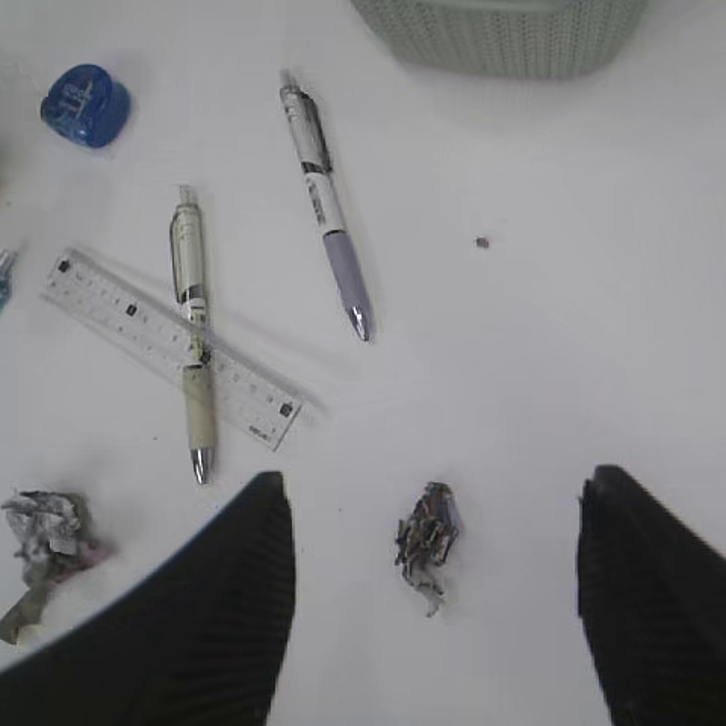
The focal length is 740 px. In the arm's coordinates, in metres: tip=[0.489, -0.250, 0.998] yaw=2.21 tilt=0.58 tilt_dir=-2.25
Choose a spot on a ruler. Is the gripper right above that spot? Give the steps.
Ruler: pixel (256, 401)
Spot straight below the gripper: (498, 454)
Gap right in the picture ≈ -0.109 m
Gap up in the picture ≈ 0.024 m
Picture right, in the arm's axes = (cos(yaw), sin(yaw)) = (cos(2.21), sin(2.21)) = (-0.597, 0.803)
Picture up, in the arm's axes = (-sin(yaw), cos(yaw)) = (-0.803, -0.597)
Move = gap right · picture right + gap up · picture up = -0.109 · (-0.597, 0.803) + 0.024 · (-0.803, -0.597) = (0.046, -0.102) m
New position = tip + move = (0.489, -0.250) + (0.046, -0.102) = (0.535, -0.352) m
Distance to move = √(0.046² + (-0.102)²) = 0.112 m
Lined up (within 0.02 m)? 0.112 ≥ 0.02, so no
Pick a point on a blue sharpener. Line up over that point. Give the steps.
Blue sharpener: pixel (83, 106)
Spot straight below the gripper: (498, 454)
Gap right in the picture ≈ -0.210 m
Gap up in the picture ≈ 0.177 m
Picture right, in the arm's axes = (cos(yaw), sin(yaw)) = (cos(2.21), sin(2.21)) = (-0.597, 0.803)
Picture up, in the arm's axes = (-sin(yaw), cos(yaw)) = (-0.803, -0.597)
Move = gap right · picture right + gap up · picture up = -0.210 · (-0.597, 0.803) + 0.177 · (-0.803, -0.597) = (-0.017, -0.274) m
New position = tip + move = (0.489, -0.250) + (-0.017, -0.274) = (0.472, -0.524) m
Distance to move = √((-0.017)² + (-0.274)²) = 0.275 m
Lined up before the move (within 0.02 m)? 0.275 ≥ 0.02, so no
